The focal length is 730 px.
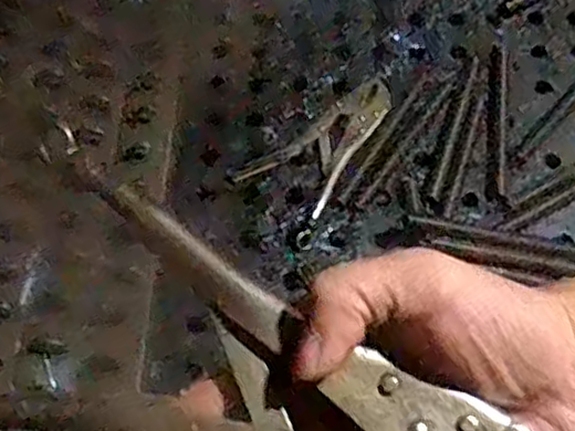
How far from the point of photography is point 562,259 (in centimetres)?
78.7

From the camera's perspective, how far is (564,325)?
0.26 m

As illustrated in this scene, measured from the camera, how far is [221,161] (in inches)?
33.48

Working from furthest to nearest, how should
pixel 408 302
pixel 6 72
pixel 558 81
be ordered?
pixel 558 81
pixel 6 72
pixel 408 302

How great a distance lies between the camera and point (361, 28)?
36.45 inches

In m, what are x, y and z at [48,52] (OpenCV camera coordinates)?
(-0.259, -0.177, 0.803)

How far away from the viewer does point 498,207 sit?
829mm

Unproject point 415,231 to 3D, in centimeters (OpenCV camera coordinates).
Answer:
(14.1, 1.8, 80.1)

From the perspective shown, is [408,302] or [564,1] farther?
[564,1]

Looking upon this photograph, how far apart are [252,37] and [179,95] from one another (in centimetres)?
14.8

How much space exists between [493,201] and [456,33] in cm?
23.5

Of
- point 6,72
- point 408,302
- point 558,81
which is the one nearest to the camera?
point 408,302

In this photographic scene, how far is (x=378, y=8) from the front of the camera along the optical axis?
3.089 feet

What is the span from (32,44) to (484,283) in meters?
0.67

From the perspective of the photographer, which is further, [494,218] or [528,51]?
[528,51]

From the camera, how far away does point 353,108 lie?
0.89 metres

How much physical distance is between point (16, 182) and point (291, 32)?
392 mm

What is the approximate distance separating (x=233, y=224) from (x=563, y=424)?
573 millimetres

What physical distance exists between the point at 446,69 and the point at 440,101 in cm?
4.7

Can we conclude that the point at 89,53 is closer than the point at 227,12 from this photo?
Yes

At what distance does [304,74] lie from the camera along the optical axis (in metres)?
0.91

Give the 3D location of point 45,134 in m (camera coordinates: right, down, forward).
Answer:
(-0.250, -0.084, 0.770)

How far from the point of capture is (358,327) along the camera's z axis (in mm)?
247
